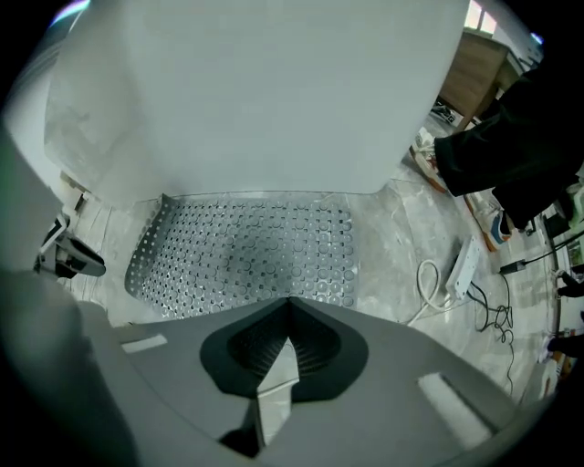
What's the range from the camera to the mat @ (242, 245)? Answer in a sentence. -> The mat @ (242, 245) lies at roughly 315 millimetres from the camera.
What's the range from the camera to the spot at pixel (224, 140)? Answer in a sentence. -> The spot at pixel (224, 140) lies at roughly 224 millimetres from the camera.
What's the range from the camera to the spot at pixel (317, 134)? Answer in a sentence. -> The spot at pixel (317, 134) lies at roughly 210 millimetres from the camera.
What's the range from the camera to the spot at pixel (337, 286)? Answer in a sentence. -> The spot at pixel (337, 286) lies at roughly 267 millimetres from the camera.
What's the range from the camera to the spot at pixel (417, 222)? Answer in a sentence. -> The spot at pixel (417, 222) lies at roughly 308 millimetres from the camera.
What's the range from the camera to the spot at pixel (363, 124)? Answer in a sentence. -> The spot at pixel (363, 124) lies at roughly 180 millimetres from the camera.
